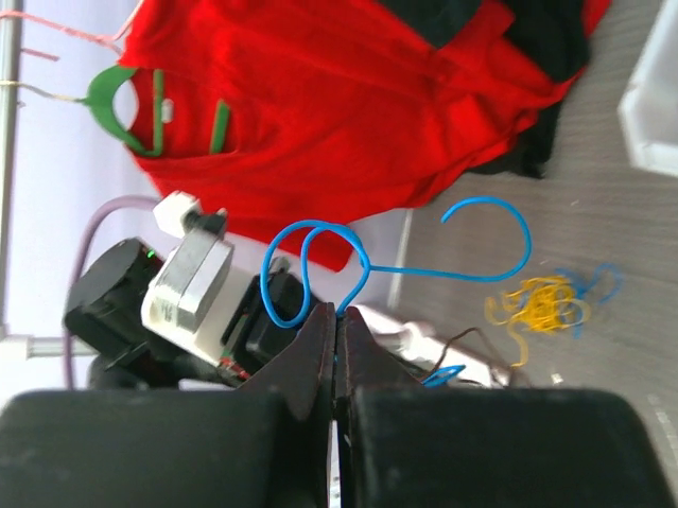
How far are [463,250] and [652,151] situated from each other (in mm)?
284

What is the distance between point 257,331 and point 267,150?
1.071ft

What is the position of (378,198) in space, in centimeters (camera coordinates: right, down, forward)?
(5.9, -8.2, 68.4)

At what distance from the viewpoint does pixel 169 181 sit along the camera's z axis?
573 mm

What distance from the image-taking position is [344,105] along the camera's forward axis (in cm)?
49.6

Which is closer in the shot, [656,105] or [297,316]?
[297,316]

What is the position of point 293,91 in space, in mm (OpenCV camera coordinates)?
(-46, -163, 464)

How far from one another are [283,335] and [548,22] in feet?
1.332

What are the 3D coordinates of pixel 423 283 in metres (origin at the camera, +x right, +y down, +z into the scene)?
(0.131, 0.046, 0.706)

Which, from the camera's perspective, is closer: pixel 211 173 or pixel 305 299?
pixel 305 299

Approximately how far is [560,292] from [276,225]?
1.310 ft

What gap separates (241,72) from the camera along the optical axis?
43.5 centimetres

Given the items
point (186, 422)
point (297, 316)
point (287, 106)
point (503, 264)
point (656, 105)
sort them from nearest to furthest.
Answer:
1. point (186, 422)
2. point (297, 316)
3. point (656, 105)
4. point (287, 106)
5. point (503, 264)

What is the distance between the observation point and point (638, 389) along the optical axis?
40.7 centimetres

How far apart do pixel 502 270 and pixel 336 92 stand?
0.957 feet

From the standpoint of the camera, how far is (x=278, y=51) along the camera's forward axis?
1.360ft

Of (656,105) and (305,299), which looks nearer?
(305,299)

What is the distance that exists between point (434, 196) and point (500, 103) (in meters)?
0.208

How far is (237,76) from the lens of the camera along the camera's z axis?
1.434ft

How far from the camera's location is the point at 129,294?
27.9cm

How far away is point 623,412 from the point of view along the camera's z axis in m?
0.033

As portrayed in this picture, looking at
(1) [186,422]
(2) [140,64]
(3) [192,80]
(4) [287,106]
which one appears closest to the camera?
(1) [186,422]

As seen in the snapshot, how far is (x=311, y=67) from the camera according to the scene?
43.9 centimetres
